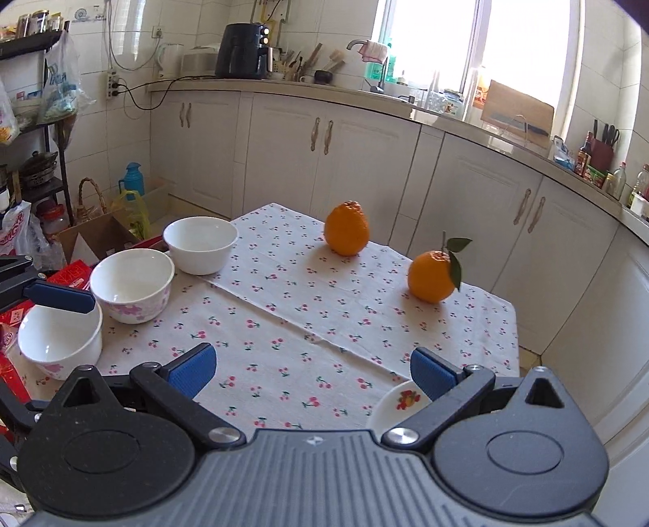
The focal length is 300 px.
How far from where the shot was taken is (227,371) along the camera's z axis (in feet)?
0.997

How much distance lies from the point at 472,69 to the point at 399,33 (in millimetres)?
457

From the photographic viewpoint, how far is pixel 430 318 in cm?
43.5

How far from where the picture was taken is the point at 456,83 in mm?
1176

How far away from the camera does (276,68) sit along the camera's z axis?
1411 millimetres

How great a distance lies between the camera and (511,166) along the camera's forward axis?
0.821 metres

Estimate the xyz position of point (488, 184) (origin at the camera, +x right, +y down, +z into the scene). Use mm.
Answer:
(611, -328, 899)

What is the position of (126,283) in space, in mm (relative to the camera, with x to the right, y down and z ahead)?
(-252, 7, 351)

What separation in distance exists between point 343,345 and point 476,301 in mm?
291

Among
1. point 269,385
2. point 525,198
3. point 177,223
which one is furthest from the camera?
point 525,198

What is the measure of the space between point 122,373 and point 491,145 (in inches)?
43.13

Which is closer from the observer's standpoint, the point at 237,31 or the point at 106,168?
the point at 237,31

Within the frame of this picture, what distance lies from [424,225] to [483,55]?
3.473 ft

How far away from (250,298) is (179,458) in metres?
0.365

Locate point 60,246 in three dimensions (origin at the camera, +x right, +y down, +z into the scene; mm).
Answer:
(-1006, -125, 882)

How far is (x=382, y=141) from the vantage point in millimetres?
1022

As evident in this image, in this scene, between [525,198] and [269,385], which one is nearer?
[269,385]

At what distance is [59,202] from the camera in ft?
3.704

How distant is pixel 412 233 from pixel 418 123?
16.89 inches

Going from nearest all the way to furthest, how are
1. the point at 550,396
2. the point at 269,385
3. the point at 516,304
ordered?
the point at 550,396 → the point at 269,385 → the point at 516,304

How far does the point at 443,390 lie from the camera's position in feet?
0.324

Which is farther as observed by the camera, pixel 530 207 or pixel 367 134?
pixel 367 134

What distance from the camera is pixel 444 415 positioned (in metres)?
0.065
